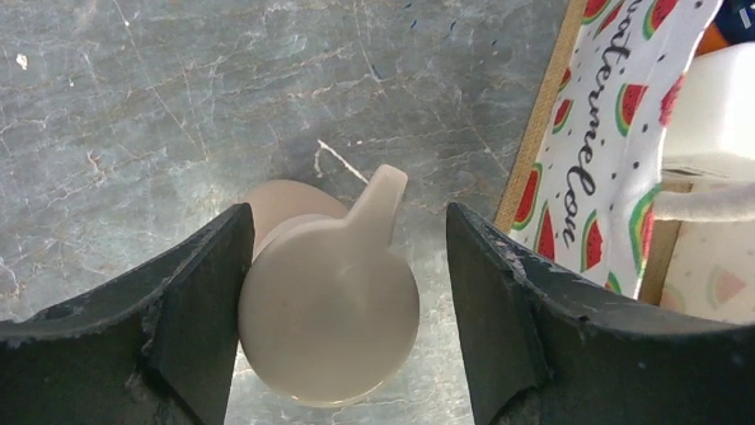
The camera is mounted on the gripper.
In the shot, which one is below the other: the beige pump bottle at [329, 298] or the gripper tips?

the beige pump bottle at [329, 298]

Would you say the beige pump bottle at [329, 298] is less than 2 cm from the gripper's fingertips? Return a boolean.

false

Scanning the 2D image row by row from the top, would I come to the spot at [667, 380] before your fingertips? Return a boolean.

false

